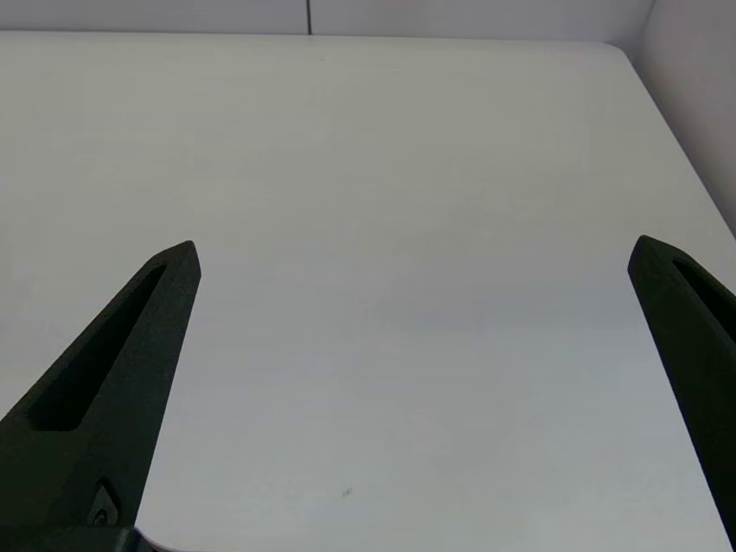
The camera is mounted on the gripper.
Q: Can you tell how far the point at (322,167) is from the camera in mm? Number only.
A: 528
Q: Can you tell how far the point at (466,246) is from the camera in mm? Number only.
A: 459
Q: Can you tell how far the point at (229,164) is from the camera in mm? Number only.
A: 530
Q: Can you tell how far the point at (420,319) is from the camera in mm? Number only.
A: 405
